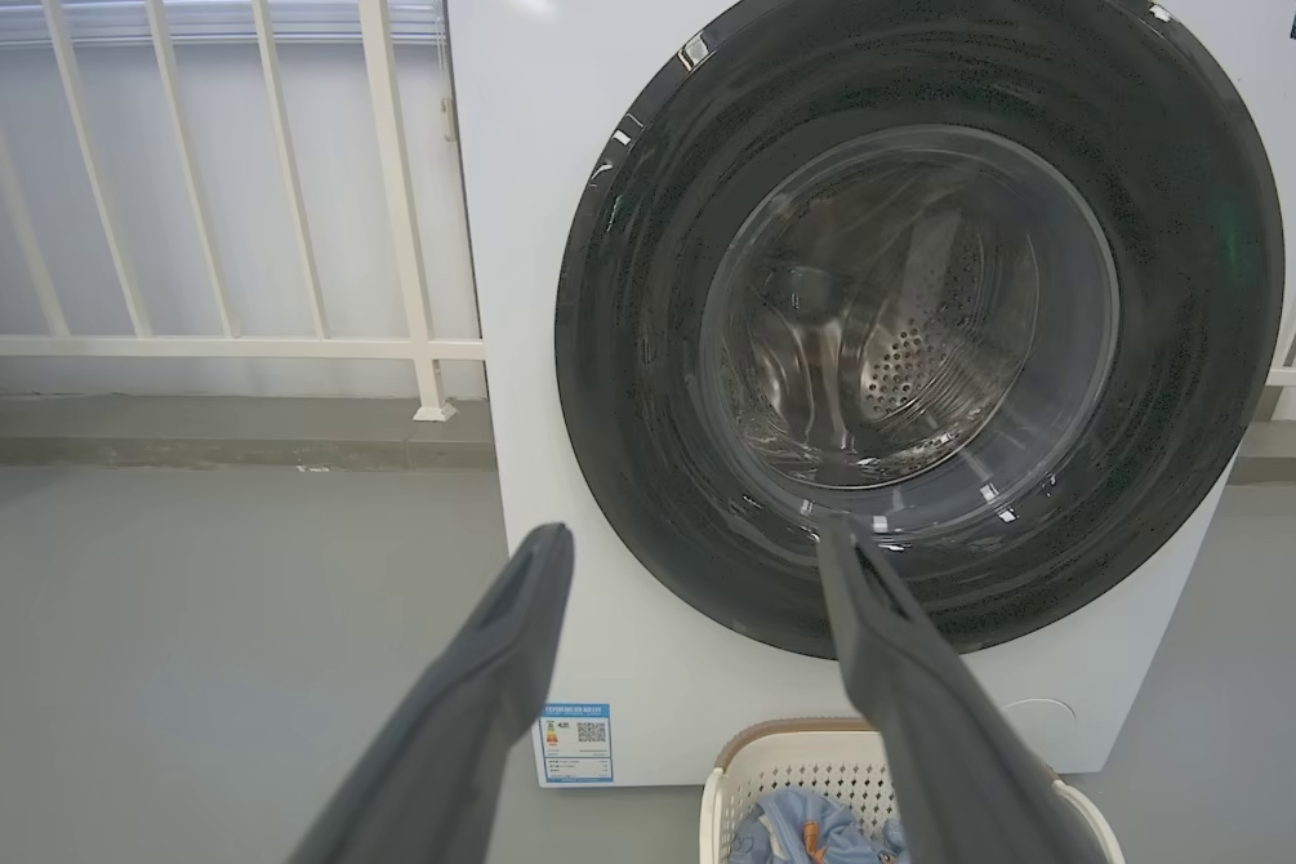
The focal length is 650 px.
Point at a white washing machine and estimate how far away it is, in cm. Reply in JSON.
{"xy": [885, 239], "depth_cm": 43.5}
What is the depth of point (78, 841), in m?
0.550
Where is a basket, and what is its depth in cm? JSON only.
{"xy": [822, 755], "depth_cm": 55.3}
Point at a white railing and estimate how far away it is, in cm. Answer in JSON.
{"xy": [421, 348], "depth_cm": 119.7}
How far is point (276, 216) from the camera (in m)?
1.133
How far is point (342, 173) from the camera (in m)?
1.108
